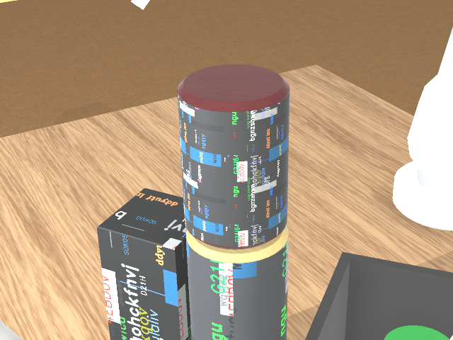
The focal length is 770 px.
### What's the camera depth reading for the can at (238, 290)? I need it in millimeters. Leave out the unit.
536

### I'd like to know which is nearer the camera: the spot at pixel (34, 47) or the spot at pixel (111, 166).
spot at pixel (111, 166)

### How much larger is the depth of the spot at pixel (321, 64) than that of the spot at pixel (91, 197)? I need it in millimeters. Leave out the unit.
2671

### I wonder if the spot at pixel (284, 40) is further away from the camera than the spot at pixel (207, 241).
Yes.

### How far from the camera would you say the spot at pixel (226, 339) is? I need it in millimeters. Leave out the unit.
558

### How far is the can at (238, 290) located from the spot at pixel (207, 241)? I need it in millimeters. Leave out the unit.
42

